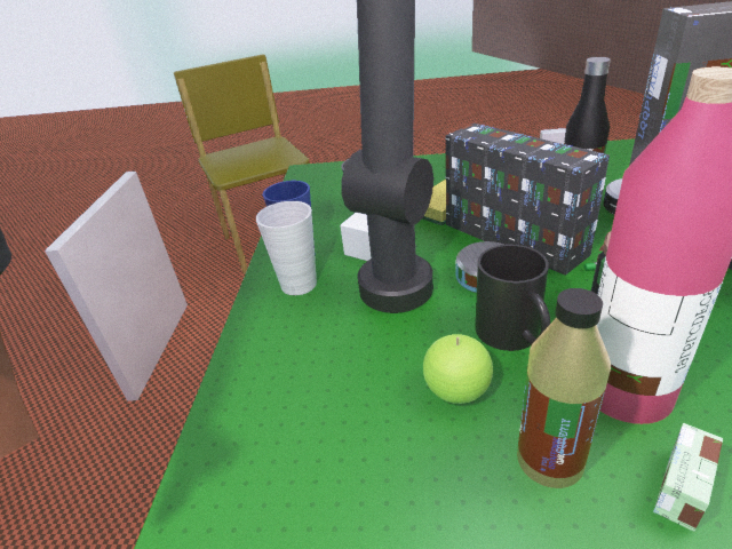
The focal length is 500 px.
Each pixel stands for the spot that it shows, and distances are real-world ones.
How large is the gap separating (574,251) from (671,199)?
318mm

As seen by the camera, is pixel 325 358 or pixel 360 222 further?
pixel 360 222

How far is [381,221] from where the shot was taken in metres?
0.59

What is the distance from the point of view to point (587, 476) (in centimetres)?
44.3

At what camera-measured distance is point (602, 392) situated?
378 millimetres

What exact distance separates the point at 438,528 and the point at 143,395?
1.65 m

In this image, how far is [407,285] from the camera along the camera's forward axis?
2.096 ft

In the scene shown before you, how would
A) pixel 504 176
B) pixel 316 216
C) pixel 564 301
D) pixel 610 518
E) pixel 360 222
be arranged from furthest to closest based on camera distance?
pixel 316 216 > pixel 360 222 > pixel 504 176 > pixel 610 518 > pixel 564 301

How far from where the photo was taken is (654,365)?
0.44m

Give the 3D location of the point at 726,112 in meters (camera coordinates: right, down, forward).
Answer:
(0.243, -0.109, 0.338)

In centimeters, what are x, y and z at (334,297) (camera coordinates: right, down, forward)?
(-4.3, 3.2, 69.0)

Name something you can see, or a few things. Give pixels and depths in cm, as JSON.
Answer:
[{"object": "bottle", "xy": [564, 391], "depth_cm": 36.9}, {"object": "mug", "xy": [511, 301], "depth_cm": 53.5}, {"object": "box", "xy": [525, 192], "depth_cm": 66.9}]

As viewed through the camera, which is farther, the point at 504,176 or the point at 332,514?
the point at 504,176

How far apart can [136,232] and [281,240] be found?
1.41m

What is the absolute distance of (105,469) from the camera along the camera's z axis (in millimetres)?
1562

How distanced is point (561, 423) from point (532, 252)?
230 mm

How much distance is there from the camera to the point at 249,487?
466mm

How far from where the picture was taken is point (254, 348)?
2.042 ft
